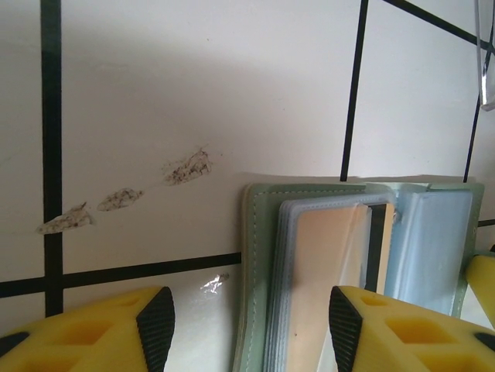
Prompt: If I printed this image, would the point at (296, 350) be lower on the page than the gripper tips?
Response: Yes.

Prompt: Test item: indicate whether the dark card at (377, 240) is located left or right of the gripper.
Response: Right for the dark card at (377, 240).

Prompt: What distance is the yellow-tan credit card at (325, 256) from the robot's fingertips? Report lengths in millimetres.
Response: roughly 33 mm

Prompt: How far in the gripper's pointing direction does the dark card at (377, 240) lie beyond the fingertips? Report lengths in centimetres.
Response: It's 3.4 cm.

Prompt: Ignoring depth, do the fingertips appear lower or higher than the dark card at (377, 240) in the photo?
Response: In the photo, the fingertips appear lower than the dark card at (377, 240).

